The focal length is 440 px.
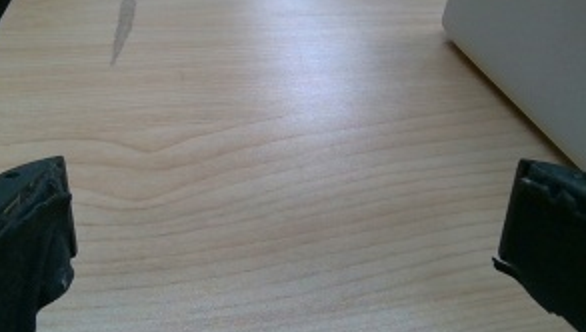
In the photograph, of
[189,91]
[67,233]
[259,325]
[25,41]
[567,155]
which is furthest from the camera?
[25,41]

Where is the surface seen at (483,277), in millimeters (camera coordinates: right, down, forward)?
(58, 34, 141)

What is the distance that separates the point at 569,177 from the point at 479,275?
69 mm

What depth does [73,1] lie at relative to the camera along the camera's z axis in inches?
10.08

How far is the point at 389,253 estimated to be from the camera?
145 millimetres

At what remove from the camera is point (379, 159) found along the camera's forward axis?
6.90 inches

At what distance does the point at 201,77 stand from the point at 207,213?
84mm

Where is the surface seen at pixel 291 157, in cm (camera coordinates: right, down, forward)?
(-0.1, -0.4, 17.2)

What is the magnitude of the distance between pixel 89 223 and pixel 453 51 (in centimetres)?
19.9

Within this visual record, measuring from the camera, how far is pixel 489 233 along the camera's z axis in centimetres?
15.4

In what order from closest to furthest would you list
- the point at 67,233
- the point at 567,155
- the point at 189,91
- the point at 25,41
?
1. the point at 67,233
2. the point at 567,155
3. the point at 189,91
4. the point at 25,41

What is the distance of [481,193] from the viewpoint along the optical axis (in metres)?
0.167

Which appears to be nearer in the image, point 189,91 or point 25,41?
point 189,91

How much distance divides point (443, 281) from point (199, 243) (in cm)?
7.7

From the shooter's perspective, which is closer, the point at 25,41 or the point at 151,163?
the point at 151,163

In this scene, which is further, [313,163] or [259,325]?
[313,163]

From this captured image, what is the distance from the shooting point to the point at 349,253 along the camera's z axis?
5.63 inches

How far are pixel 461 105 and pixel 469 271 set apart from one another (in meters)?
0.089

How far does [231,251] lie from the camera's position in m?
0.139

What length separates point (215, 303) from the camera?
126 mm

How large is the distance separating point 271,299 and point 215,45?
0.148 m

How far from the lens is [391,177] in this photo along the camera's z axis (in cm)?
16.9

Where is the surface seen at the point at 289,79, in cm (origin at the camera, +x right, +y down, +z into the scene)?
(-0.3, -4.2, 21.0)
